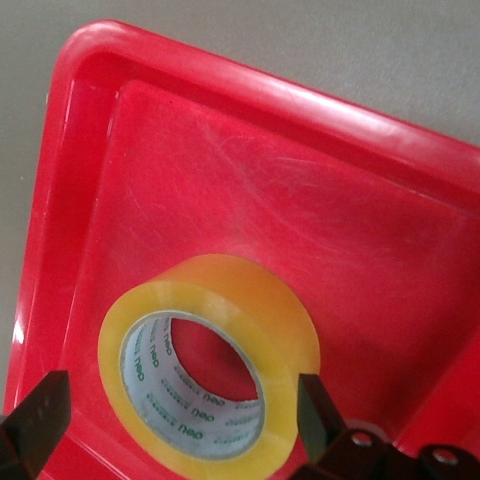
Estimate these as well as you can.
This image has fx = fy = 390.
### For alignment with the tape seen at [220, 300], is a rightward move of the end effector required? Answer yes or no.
Yes

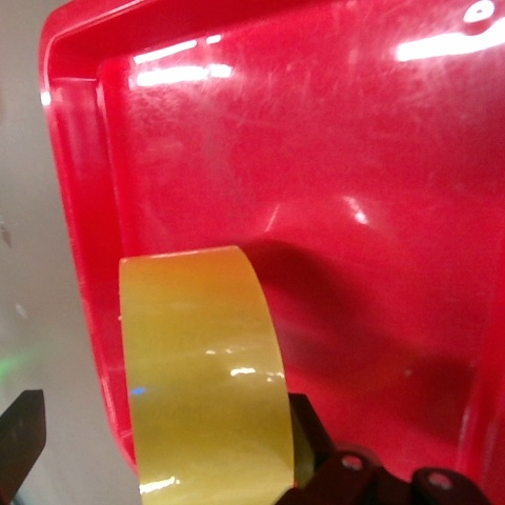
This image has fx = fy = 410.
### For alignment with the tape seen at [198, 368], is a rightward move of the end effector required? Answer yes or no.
Yes

